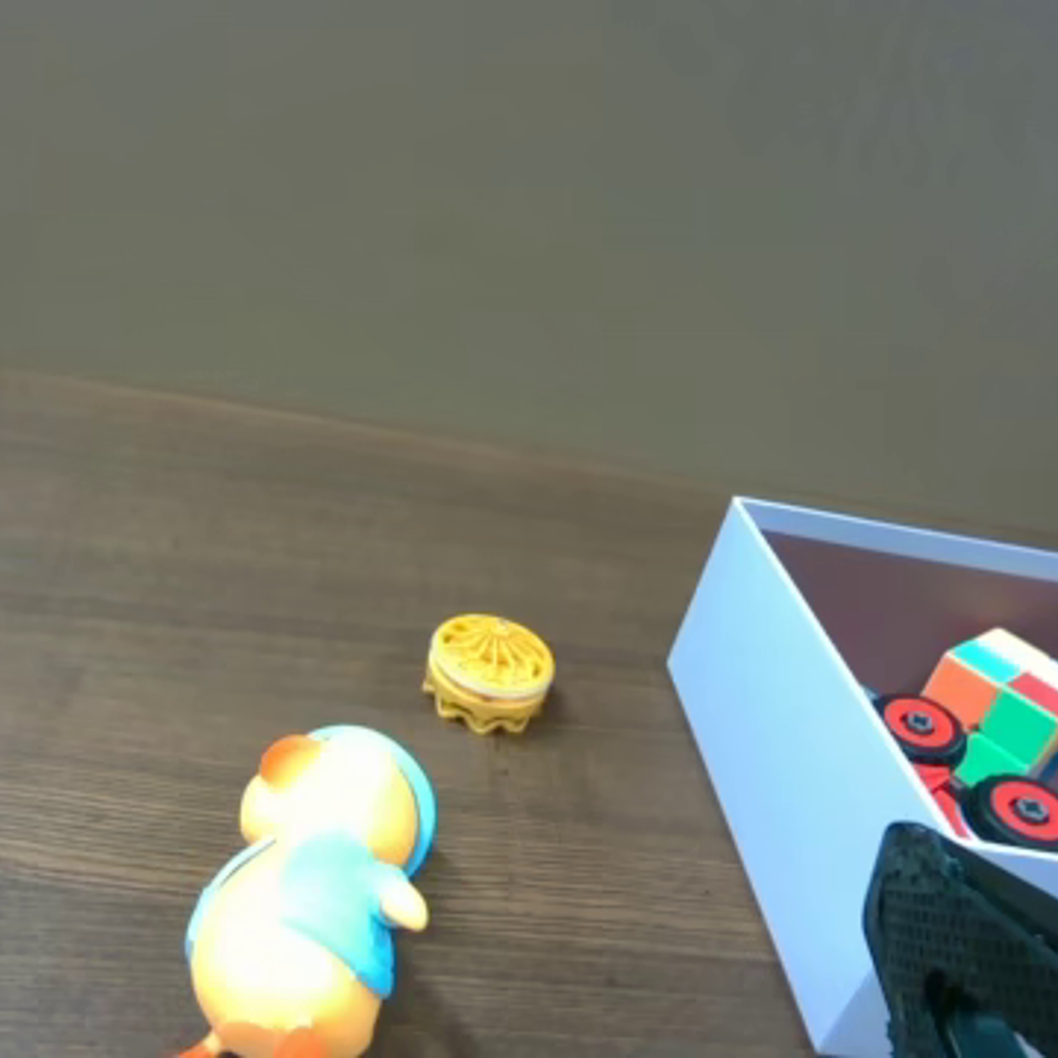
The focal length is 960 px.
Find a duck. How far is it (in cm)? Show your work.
Pixel: (301, 909)
Edges: (206, 888), (420, 899)
Span in pixels = sqrt((420 - 206)^2 + (899 - 888)^2) = 214 px
Actual span ≈ 5.7 cm
Depth = focal length * actual span / span in pixels = 960 * 5.7 / 214 = 25.6 cm
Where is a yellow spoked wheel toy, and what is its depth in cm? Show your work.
Pixel: (489, 659)
Edges: (429, 656), (544, 694)
Span in pixels = sqrt((544 - 429)^2 + (694 - 656)^2) = 121 px
Actual span ≈ 4.7 cm
Depth = focal length * actual span / span in pixels = 960 * 4.7 / 121 = 37.3 cm
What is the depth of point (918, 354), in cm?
61.5
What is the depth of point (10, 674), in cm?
35.8
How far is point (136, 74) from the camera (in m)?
0.523
